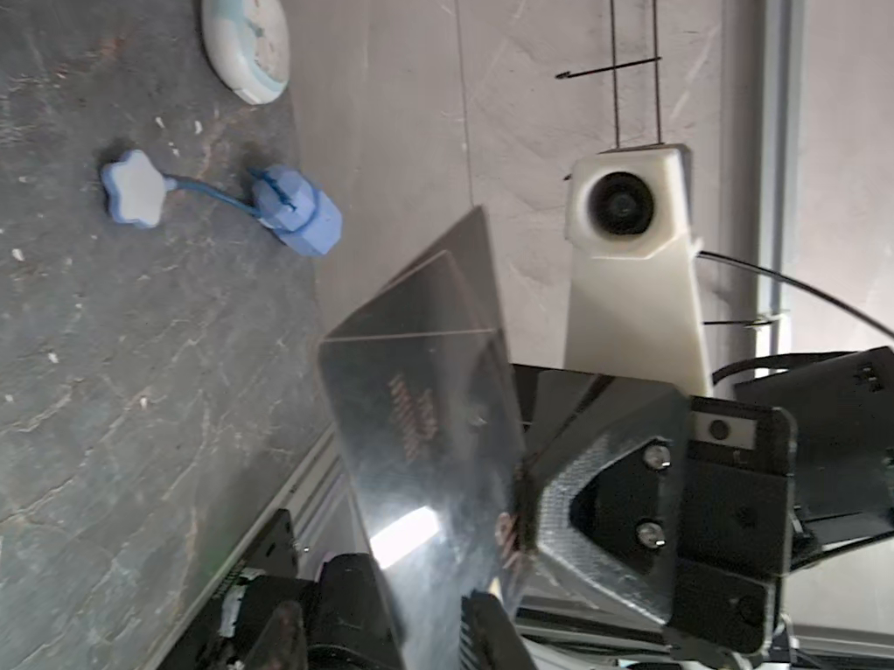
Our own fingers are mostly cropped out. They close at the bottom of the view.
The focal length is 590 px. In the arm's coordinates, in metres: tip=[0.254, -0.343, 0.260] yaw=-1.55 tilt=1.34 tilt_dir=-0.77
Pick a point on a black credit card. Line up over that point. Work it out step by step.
Black credit card: pixel (422, 456)
Where the gripper would land: (383, 639)
Gap right in the picture ≈ -0.002 m
Gap up in the picture ≈ 0.026 m
Picture right, in the arm's axes = (cos(yaw), sin(yaw)) = (cos(-1.55), sin(-1.55)) = (0.021, -1.000)
Picture up, in the arm's axes = (-sin(yaw), cos(yaw)) = (1.000, 0.021)
Move = gap right × picture right + gap up × picture up = -0.002 × (0.021, -1.000) + 0.026 × (1.000, 0.021) = (0.026, 0.003) m
Target = tip + move = (0.254, -0.343) + (0.026, 0.003) = (0.280, -0.340) m
Distance to move = √(0.026² + 0.003²) = 0.026 m
Already lined up (within 0.02 m)? 0.026 ≥ 0.02, so no
